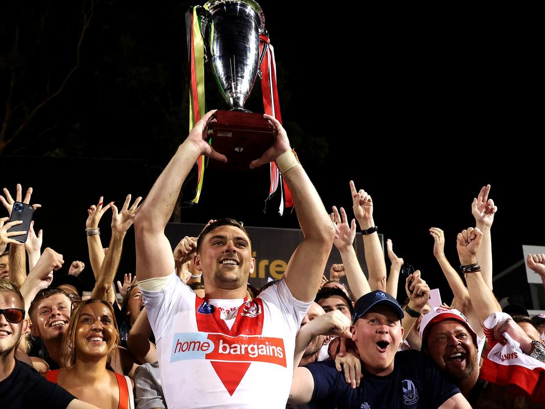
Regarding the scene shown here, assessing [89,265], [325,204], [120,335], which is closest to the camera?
[120,335]

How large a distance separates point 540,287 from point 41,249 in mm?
8090

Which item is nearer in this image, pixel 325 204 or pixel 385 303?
pixel 385 303

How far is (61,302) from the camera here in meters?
4.68

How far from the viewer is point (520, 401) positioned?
4332 mm

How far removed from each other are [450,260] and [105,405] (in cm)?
2779

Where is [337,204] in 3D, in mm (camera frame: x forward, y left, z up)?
(25147, -2497, -10)

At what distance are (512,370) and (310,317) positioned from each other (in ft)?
4.55

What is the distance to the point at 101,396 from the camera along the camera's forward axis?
13.2ft

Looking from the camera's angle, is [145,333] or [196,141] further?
[145,333]

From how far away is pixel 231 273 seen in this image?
3624mm

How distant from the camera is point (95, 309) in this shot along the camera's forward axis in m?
4.28

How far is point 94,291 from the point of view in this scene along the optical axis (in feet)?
17.4

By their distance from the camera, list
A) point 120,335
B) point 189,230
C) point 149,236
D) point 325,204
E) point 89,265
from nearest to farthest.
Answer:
point 149,236, point 120,335, point 189,230, point 89,265, point 325,204

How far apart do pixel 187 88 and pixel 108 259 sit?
35.8 feet

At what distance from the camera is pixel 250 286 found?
5236 millimetres

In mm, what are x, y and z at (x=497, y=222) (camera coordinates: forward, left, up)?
(26996, -9166, -730)

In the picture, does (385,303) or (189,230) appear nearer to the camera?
(385,303)

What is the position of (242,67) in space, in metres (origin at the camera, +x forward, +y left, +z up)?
(4.06, 0.19, 0.86)

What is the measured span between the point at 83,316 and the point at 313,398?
1594 mm

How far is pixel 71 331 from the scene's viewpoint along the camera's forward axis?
4235mm

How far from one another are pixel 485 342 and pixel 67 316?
3.32 meters

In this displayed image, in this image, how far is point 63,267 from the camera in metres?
10.6
